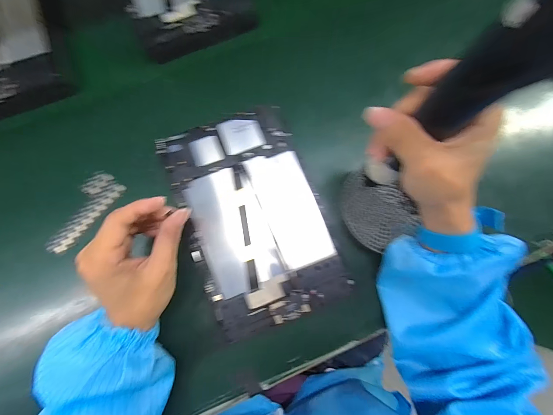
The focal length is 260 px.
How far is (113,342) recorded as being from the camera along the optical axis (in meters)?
0.21

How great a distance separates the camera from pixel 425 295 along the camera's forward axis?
0.26 m

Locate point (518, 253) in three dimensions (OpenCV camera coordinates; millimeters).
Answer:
(203, 38, 219)

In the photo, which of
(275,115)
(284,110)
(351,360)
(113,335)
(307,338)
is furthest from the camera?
(351,360)

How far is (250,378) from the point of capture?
27.7 centimetres

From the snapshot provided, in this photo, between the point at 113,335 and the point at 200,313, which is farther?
the point at 200,313

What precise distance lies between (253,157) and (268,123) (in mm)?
45

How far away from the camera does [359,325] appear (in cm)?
29.4

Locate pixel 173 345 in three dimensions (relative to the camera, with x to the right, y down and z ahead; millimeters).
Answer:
(-108, 144, 272)

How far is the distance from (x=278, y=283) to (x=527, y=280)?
0.50m

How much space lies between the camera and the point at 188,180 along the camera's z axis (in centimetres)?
29.5

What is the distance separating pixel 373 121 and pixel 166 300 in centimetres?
23.0

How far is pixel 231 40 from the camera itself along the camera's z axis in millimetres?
342

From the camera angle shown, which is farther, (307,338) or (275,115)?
(275,115)

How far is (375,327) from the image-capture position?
29.2 centimetres

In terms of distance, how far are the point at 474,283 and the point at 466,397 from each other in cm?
10.5

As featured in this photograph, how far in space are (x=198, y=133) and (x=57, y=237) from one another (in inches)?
7.69

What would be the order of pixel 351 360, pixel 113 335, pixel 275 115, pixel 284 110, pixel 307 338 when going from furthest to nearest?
pixel 351 360 → pixel 284 110 → pixel 275 115 → pixel 307 338 → pixel 113 335

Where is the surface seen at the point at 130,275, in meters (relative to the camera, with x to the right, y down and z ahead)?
(-0.118, 0.055, 0.210)

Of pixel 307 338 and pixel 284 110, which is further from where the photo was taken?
pixel 284 110

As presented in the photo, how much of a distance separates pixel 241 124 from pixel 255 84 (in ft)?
0.25

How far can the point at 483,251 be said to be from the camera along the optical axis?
21.6 cm

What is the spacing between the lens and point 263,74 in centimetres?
34.6
